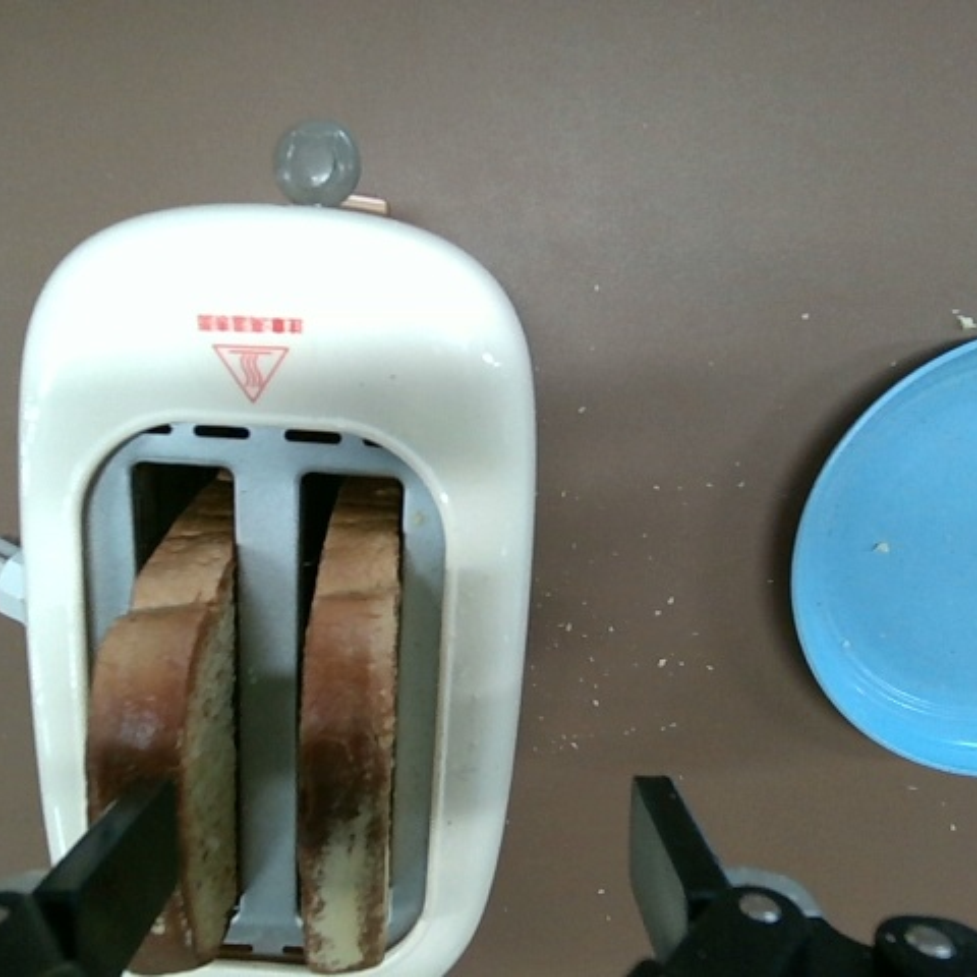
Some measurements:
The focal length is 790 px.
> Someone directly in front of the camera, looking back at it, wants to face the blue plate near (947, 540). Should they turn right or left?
Left.
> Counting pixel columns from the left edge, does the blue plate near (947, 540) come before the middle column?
No.
